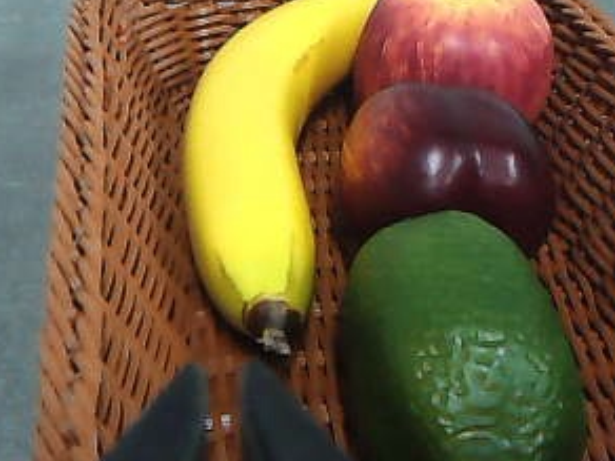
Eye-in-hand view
Query: what is distance of the dark purple plum-like fruit located at (445, 154) to the camera
Answer in millimeters. A rough figure will do.
Result: 275
Query: does the red apple located at (458, 32) sit further than 600mm away from the lens
Result: no
Query: How far apart are the red apple located at (458, 32) and the yellow banana located at (251, 173) in real space, point to point, in millimeters? A rough figure will do.
Result: 87
Query: Give the depth of the brown wicker basket located at (102, 287) relative to the camera. Answer in millimeters. A rough figure will do.
Result: 230
